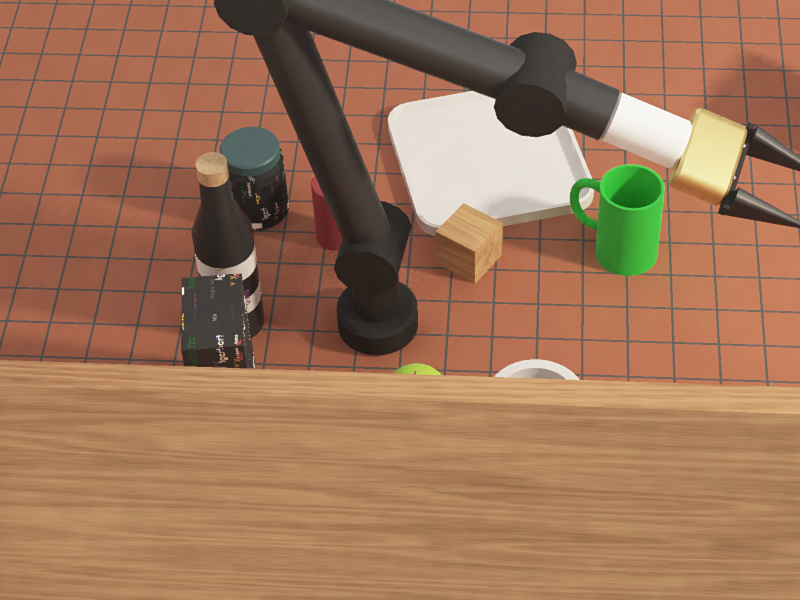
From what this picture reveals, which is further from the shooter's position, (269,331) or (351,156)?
(269,331)

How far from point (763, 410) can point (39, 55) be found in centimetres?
133.3

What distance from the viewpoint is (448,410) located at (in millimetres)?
1102

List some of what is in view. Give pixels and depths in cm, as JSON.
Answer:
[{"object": "bottle", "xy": [225, 235], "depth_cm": 178.0}, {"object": "jar", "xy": [257, 175], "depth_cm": 193.1}]

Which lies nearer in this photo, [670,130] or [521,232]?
[670,130]

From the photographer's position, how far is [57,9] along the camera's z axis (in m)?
2.248

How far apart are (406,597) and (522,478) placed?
0.545 ft

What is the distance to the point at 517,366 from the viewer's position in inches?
70.82

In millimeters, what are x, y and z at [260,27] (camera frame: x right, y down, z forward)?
(-119, -233, 1571)

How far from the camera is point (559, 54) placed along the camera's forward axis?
161.2cm

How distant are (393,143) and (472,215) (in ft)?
0.596

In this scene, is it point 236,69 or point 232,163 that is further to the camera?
point 236,69

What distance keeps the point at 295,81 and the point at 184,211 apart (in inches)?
16.84

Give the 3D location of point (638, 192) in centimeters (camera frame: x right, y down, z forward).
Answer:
(25.0, -11.3, 192.6)

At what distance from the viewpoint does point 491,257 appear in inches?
76.36

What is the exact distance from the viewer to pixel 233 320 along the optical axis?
5.627 ft

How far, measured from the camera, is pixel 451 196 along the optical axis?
2.015 meters

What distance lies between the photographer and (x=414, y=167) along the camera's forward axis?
2.046 meters
